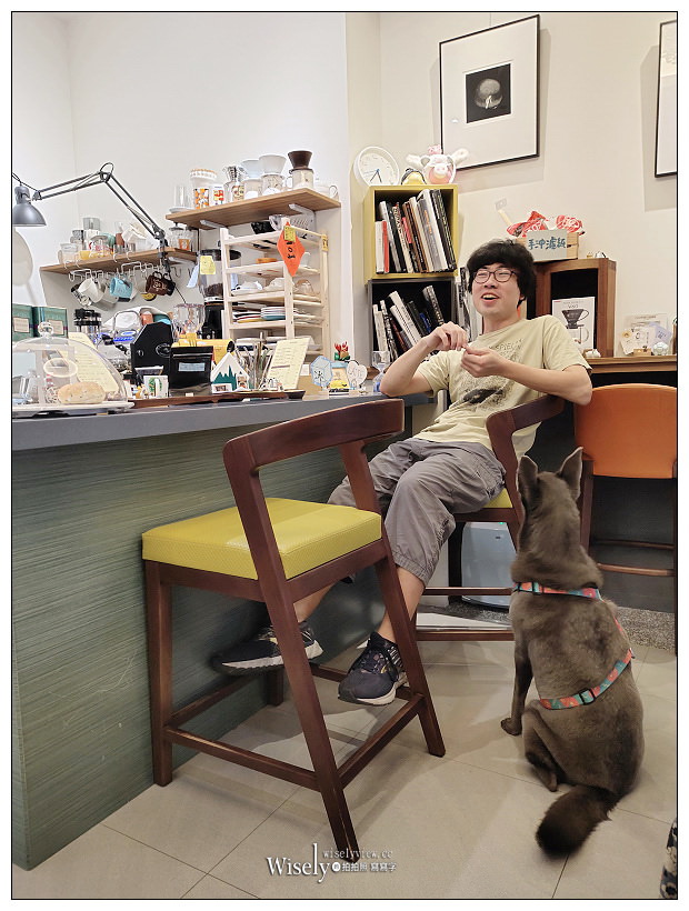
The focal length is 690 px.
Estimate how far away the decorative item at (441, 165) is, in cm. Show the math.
Edges: (406, 158), (464, 161)
Physical size ≈ 24.2 cm
Size in pixels = √((464 − 406)² + (161 − 158)²) = 58 px
Depth = focal length × physical size / size in pixels = 690 × 24.2 / 58 = 287.9 cm
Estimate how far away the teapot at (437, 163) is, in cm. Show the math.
Edges: (407, 156), (466, 159)
Physical size ≈ 24.6 cm
Size in pixels = √((466 − 407)² + (159 − 156)²) = 59 px
Depth = focal length × physical size / size in pixels = 690 × 24.6 / 59 = 287.7 cm
